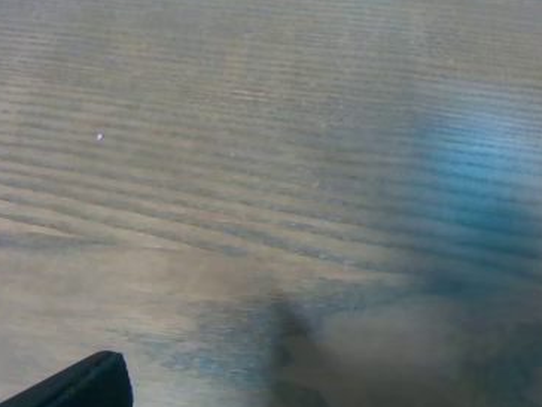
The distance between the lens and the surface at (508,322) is 16.6 centimeters.
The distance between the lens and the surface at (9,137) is 24.2 centimeters.
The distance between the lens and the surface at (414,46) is 23.0 centimeters.
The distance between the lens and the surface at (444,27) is 23.3 centimeters.
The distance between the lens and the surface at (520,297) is 16.9 centimeters.
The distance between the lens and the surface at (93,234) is 21.2 centimeters.
